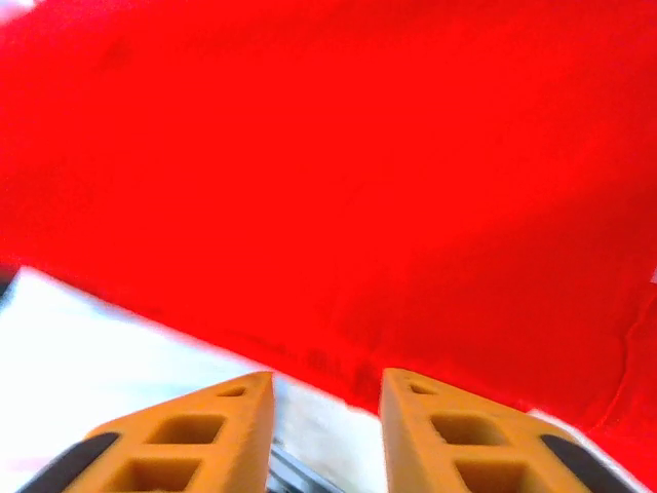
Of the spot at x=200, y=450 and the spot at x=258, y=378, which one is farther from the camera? spot at x=258, y=378
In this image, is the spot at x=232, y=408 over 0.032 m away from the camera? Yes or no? Yes.
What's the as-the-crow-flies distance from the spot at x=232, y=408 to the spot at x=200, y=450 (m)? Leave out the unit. 0.013
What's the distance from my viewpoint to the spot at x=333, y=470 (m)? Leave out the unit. 0.488
